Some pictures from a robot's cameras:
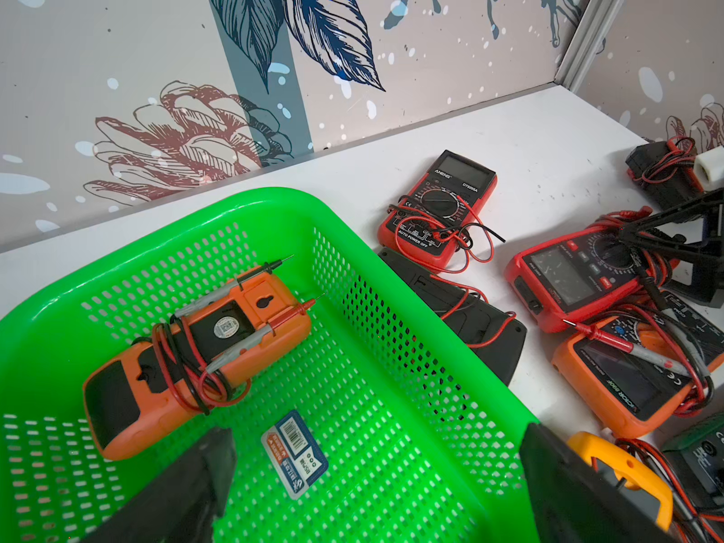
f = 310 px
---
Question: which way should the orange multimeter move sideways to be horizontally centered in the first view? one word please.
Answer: Right

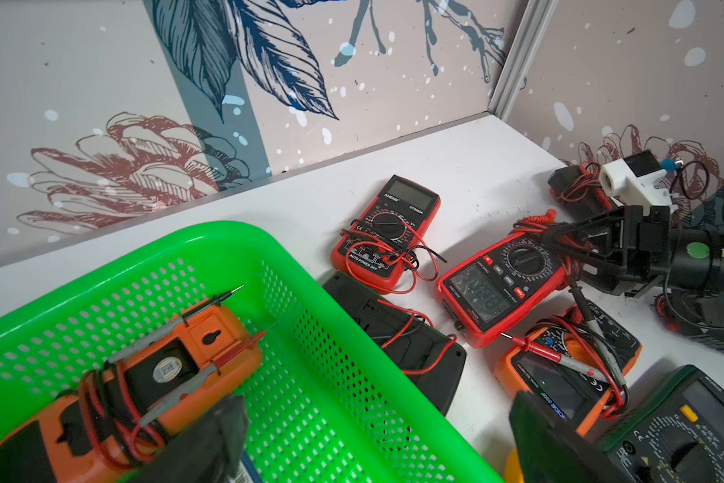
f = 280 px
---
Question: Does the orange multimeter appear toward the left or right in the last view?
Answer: Right

